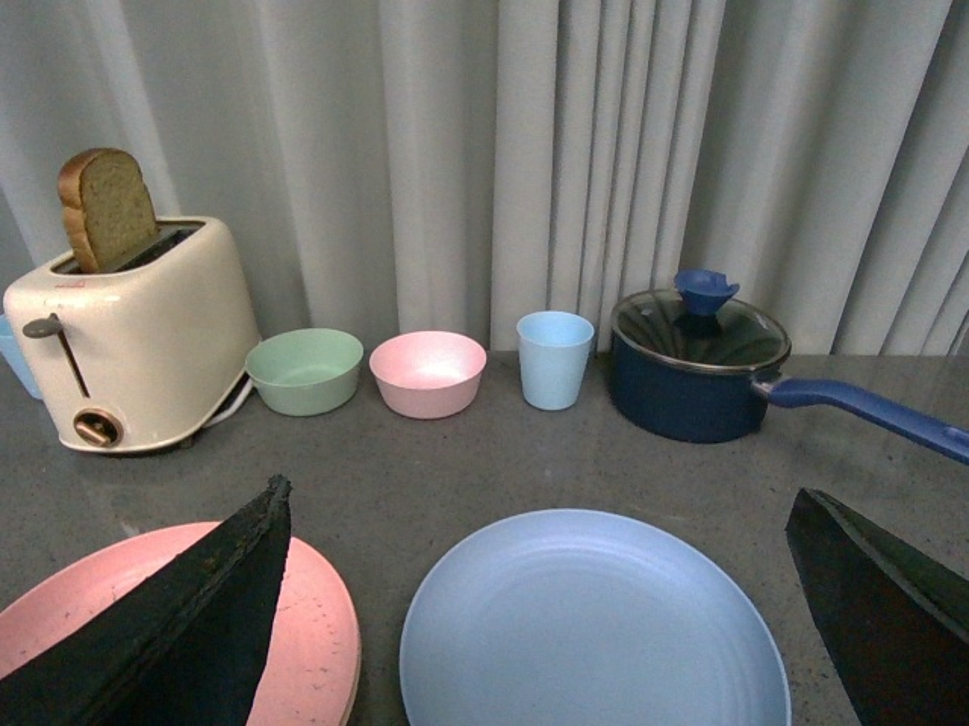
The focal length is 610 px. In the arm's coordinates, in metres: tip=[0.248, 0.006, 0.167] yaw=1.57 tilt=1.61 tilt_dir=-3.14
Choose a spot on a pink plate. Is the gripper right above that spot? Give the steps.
Pink plate: pixel (308, 687)
Where the gripper would land: below the image
Gap right in the image: about -0.118 m
Gap up in the image: about 0.142 m
Image right, in the arm's axes = (cos(yaw), sin(yaw)) = (cos(1.57), sin(1.57)) = (0.001, 1.000)
Image up, in the arm's axes = (-sin(yaw), cos(yaw)) = (-1.000, 0.001)
Move = gap right * image right + gap up * image up = -0.118 * (0.001, 1.000) + 0.142 * (-1.000, 0.001) = (-0.142, -0.118) m
Goal = tip + move = (0.248, 0.006) + (-0.142, -0.118) = (0.106, -0.112) m
Length of the move = sqrt((-0.142)^2 + (-0.118)^2) = 0.185 m
Lined up (within 0.02 m)? 0.185 >= 0.02, so no
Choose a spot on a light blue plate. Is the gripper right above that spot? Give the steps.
Light blue plate: pixel (563, 616)
Where the gripper would land: below the image
Gap right in the image: about 0.036 m
Gap up in the image: about 0.199 m
Image right, in the arm's axes = (cos(yaw), sin(yaw)) = (cos(1.57), sin(1.57)) = (0.001, 1.000)
Image up, in the arm's axes = (-sin(yaw), cos(yaw)) = (-1.000, 0.001)
Move = gap right * image right + gap up * image up = 0.036 * (0.001, 1.000) + 0.199 * (-1.000, 0.001) = (-0.199, 0.036) m
Goal = tip + move = (0.248, 0.006) + (-0.199, 0.036) = (0.049, 0.042) m
Length of the move = sqrt((-0.199)^2 + 0.036^2) = 0.202 m
Lined up (within 0.02 m)? 0.202 >= 0.02, so no
